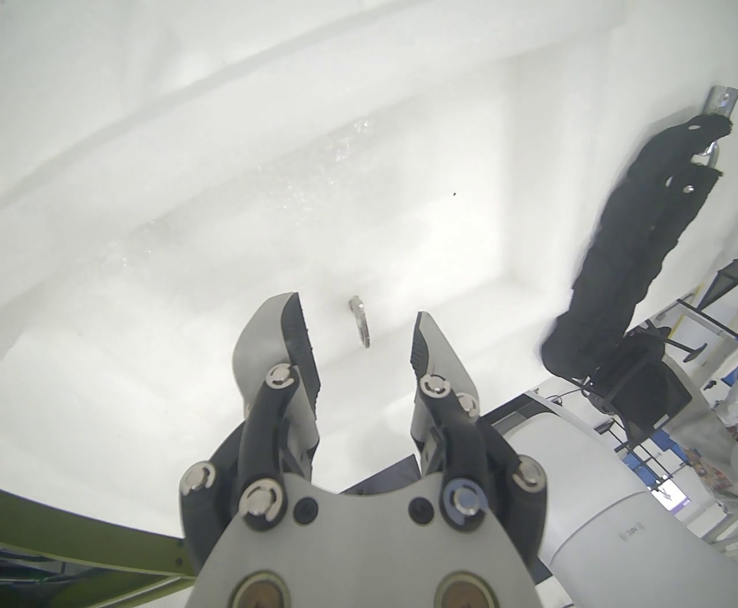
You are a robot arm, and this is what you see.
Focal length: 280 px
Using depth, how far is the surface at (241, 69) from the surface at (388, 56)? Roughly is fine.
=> 6 cm
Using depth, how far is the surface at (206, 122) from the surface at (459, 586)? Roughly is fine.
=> 15 cm
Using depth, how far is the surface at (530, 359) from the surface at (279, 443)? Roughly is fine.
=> 32 cm
